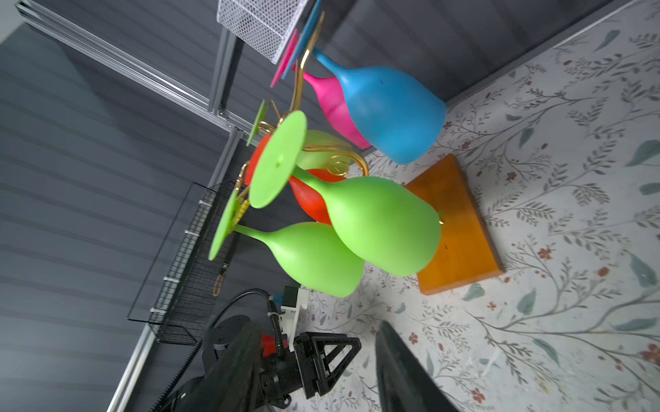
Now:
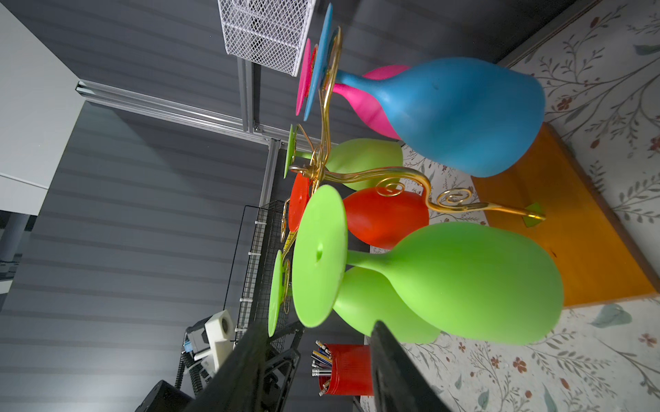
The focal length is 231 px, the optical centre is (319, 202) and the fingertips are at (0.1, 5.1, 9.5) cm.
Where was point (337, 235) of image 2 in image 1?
[296, 147]
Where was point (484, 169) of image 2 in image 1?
[403, 152]
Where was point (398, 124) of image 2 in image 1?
[352, 104]
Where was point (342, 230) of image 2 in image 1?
[300, 145]
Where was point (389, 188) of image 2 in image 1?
[337, 167]
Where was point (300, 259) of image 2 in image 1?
[262, 168]
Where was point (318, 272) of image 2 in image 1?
[277, 171]
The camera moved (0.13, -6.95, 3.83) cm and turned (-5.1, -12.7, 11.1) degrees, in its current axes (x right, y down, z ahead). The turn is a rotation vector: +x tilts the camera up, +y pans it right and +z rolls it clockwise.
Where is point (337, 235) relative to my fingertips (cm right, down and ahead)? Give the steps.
In image 1: (296, 147)
Lens distortion: small
Without the rotation = (296, 147) rotated by (5.1, 12.7, -11.1) degrees = (335, 126)
Parallax in y = 126 - 235 = -109 px
Pixels from centre = 126 - 202 = -76 px
Depth = (focal length * move down - pixels from centre * move ahead) / parallax = (231 * (-6.95) - (-76) * 3.83) / (-109) = (-1605.45 - (-291.08)) / (-109) = -1314.37 / (-109) = 12.1 cm
Right of the camera = (x - centre x) * depth / focal length = (337 - 319) * 12.1 / 231 = 0.9 cm
Down from the camera = (y - centre y) * depth / focal length = (235 - 202) * 12.1 / 231 = 1.7 cm
From the fingertips = (right, down, depth) - fingertips = (0.9, 1.7, 12.1) - (0.1, 5.1, 9.5) = (0.8, -3.4, 2.6) cm
Would closing now pinch that exact spot? no
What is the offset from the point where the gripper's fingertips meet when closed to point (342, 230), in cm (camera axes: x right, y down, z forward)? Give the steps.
In image 1: (300, 145)
Lens distortion: small
Without the rotation = (300, 145) rotated by (5.1, 12.7, -11.1) degrees = (338, 122)
Parallax in y = 122 - 230 = -108 px
Pixels from centre = 122 - 202 = -80 px
Depth = (focal length * move down - pixels from centre * move ahead) / parallax = (231 * (-6.95) - (-80) * 3.83) / (-108) = (-1605.45 - (-306.4)) / (-108) = -1299.05 / (-108) = 12.0 cm
Right of the camera = (x - centre x) * depth / focal length = (342 - 319) * 12.0 / 231 = 1.2 cm
Down from the camera = (y - centre y) * depth / focal length = (230 - 202) * 12.0 / 231 = 1.5 cm
From the fingertips = (right, down, depth) - fingertips = (1.2, 1.5, 12.0) - (0.1, 5.1, 9.5) = (1.1, -3.6, 2.5) cm
Would closing now pinch that exact spot? no
